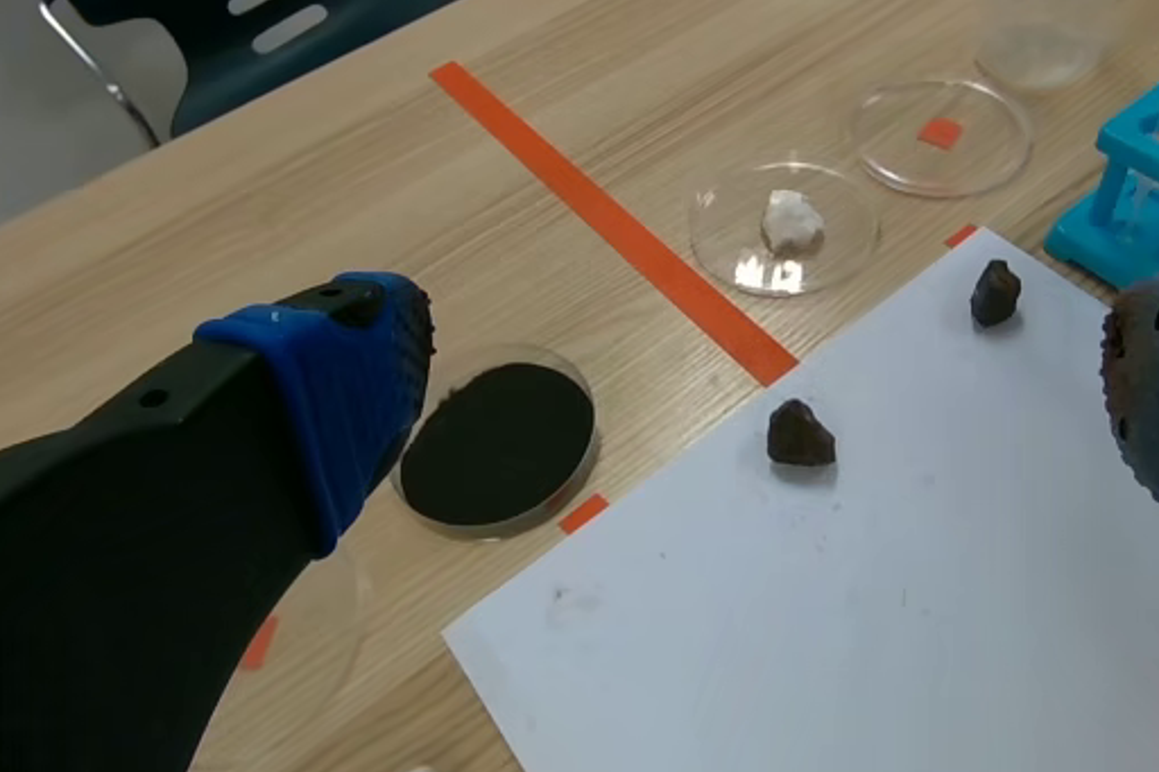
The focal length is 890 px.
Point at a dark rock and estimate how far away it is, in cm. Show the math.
Pixel: (800, 440)
Opposite edges: (801, 401), (801, 465)
Size in pixels = 465 − 401 = 64 px
Physical size ≈ 2.4 cm
Depth = focal length × physical size ÷ size in pixels = 890 × 2.4 ÷ 64 = 33.4 cm
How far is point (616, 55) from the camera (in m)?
0.548
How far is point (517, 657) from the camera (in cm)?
31.5
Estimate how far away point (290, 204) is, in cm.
49.2
